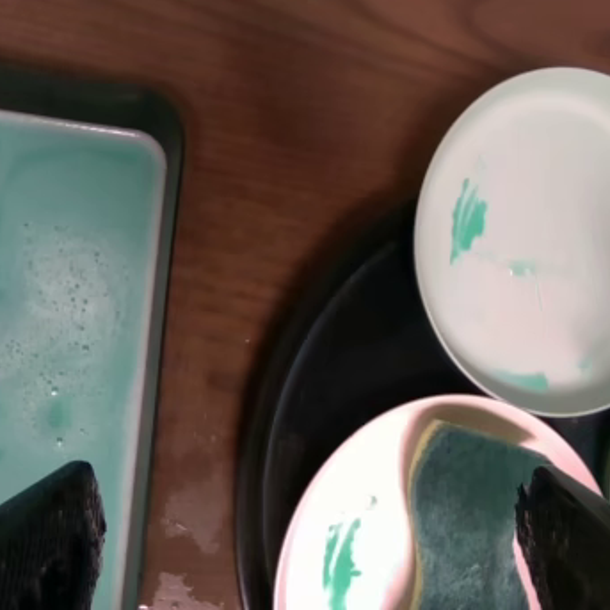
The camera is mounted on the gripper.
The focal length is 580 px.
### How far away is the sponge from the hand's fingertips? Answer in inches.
7.7 inches

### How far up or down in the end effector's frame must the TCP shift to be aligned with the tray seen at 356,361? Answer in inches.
3.7 inches down

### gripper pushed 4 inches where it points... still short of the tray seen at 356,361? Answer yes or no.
yes

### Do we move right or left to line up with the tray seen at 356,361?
right

